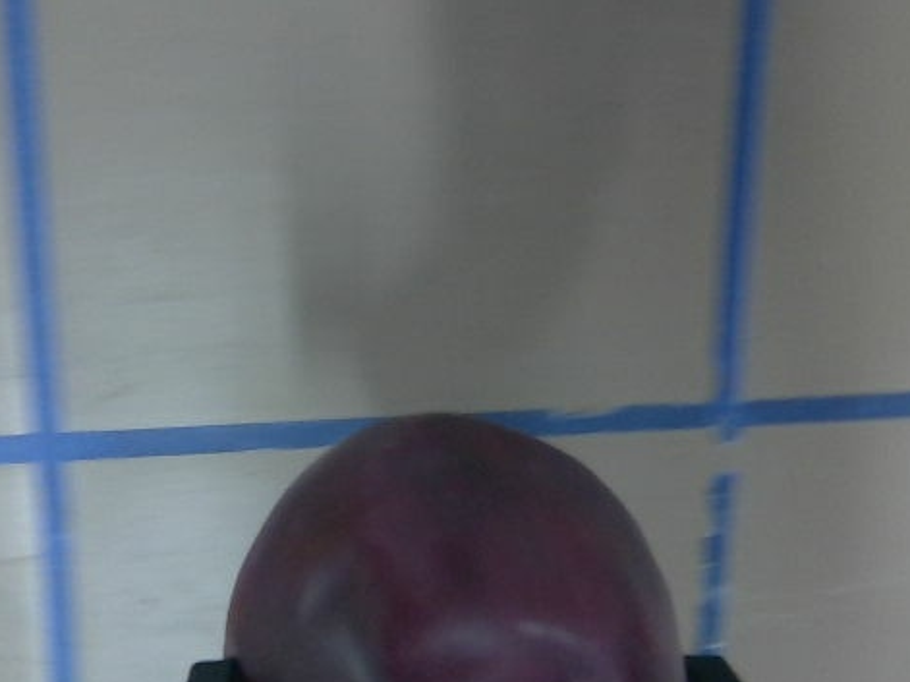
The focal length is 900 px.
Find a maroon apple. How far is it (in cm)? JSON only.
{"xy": [451, 628], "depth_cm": 11.5}
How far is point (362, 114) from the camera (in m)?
0.292
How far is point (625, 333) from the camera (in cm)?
31.5
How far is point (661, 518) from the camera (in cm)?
33.0
